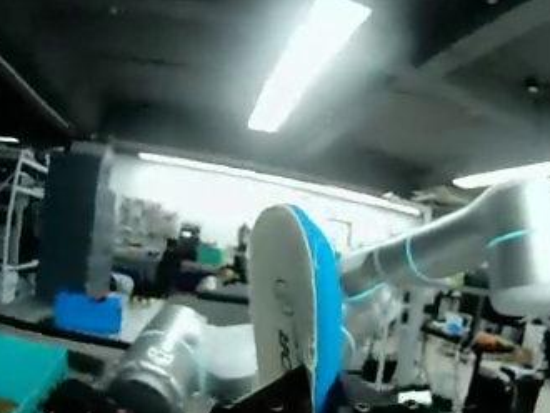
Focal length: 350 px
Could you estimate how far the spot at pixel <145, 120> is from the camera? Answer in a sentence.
The camera is separated from the spot at pixel <145, 120> by 4.52 metres.
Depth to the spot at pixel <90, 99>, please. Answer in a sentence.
In this image, the depth of the spot at pixel <90, 99> is roughly 4.10 metres.
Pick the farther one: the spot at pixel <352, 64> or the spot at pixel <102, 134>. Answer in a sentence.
Looking at the spot at pixel <352, 64> and the spot at pixel <102, 134>, the one further back is the spot at pixel <102, 134>.
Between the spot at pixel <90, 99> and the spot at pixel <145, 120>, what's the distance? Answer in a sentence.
The straight-line distance between the spot at pixel <90, 99> and the spot at pixel <145, 120> is 0.86 metres.
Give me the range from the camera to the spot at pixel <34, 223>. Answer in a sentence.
From the lens, the spot at pixel <34, 223> is about 3.16 metres away.
